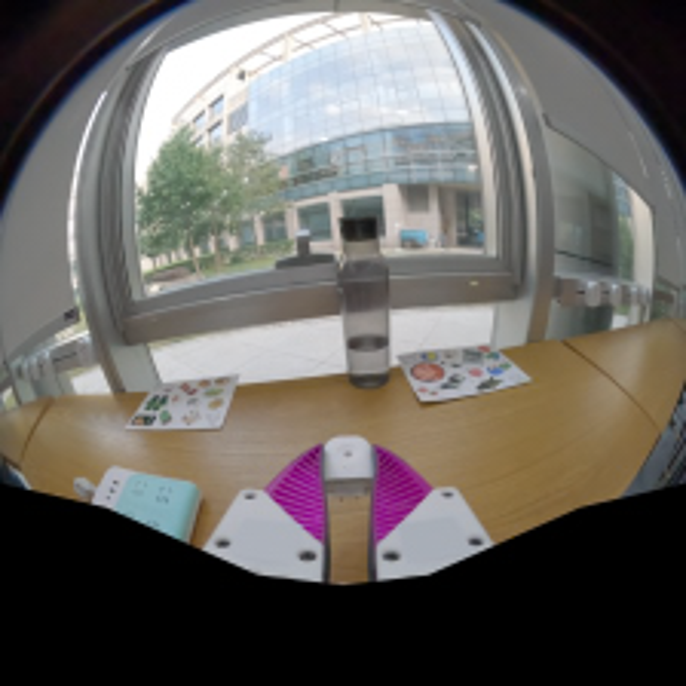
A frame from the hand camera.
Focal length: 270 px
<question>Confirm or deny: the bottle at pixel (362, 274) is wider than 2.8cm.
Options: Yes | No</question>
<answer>Yes</answer>
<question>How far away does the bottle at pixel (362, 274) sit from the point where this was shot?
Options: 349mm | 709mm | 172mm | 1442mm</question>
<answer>349mm</answer>
